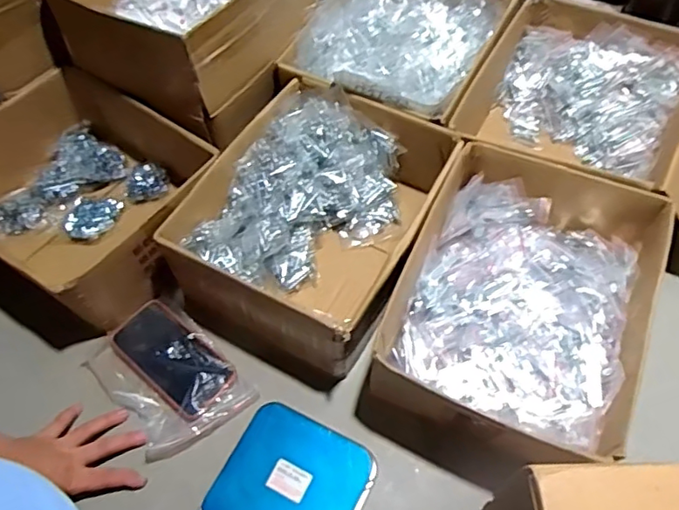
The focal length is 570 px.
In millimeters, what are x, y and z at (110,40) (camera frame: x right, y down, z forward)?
(-301, -281, 748)

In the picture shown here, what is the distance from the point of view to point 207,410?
2.105ft

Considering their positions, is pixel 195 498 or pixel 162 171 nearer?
pixel 195 498

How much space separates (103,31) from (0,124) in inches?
8.82

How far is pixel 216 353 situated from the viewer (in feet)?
2.25

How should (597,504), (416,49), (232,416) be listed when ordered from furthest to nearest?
1. (416,49)
2. (232,416)
3. (597,504)

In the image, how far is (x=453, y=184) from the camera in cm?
68.3

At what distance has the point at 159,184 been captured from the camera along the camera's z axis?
0.84 m

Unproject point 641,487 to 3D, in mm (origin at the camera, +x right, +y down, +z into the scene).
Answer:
(173, 133, 327)

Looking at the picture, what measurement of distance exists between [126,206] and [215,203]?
189 millimetres

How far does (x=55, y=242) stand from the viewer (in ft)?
2.65

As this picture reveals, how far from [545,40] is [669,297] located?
426mm

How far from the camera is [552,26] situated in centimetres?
86.1

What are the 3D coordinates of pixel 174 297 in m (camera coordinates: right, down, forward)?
(-0.220, 0.056, 0.758)

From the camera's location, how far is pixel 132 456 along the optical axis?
641 millimetres

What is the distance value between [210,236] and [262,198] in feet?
0.26

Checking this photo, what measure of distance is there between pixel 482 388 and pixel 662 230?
265 mm

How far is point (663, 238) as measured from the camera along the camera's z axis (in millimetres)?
625

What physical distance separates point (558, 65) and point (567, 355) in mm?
469

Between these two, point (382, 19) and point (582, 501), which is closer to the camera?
point (582, 501)

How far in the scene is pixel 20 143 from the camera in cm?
83.6

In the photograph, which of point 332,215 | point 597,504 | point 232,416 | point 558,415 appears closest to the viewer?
point 597,504

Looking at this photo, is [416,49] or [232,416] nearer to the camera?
[232,416]
